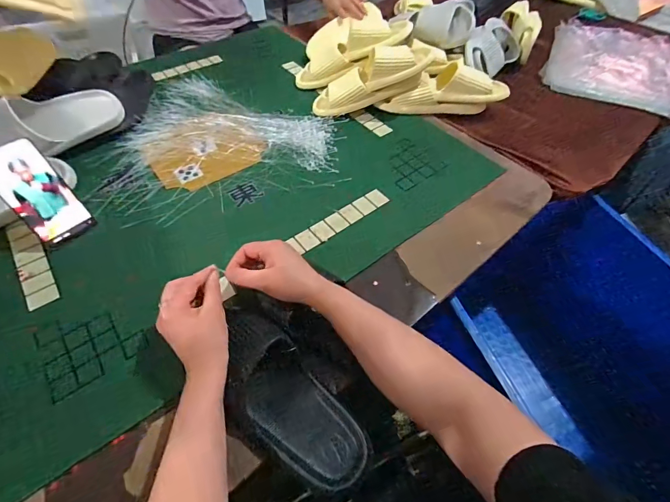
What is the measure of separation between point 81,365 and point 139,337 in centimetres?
7.1

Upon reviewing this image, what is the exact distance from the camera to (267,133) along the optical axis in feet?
2.475

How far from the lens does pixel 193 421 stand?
0.383 metres

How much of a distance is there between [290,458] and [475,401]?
207 mm

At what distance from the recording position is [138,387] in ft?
1.572

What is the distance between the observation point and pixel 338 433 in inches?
16.50

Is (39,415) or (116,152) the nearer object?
(39,415)

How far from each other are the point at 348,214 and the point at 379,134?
0.236 m

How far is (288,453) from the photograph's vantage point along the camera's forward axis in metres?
0.408

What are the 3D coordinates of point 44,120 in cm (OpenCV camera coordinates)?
(-52.7, -23.9, 66.7)

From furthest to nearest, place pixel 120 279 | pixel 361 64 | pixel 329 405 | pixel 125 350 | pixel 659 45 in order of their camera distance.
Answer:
pixel 659 45, pixel 361 64, pixel 120 279, pixel 125 350, pixel 329 405

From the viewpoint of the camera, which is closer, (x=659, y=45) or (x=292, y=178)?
(x=292, y=178)

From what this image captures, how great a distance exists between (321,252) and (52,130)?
543 mm

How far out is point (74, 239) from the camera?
595 mm

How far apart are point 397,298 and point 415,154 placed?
332 millimetres

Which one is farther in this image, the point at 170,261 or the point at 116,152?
the point at 116,152

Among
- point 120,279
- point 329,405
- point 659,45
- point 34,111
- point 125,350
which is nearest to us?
point 329,405

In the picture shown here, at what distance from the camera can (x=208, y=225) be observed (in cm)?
62.5

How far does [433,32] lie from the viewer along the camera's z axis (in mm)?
851

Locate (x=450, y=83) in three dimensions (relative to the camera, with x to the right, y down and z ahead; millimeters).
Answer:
(248, -360, 739)

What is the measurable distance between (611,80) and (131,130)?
111.4 centimetres

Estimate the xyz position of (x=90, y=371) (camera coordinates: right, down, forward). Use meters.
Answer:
(-0.311, 0.153, 0.484)

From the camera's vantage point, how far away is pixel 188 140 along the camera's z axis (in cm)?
75.5
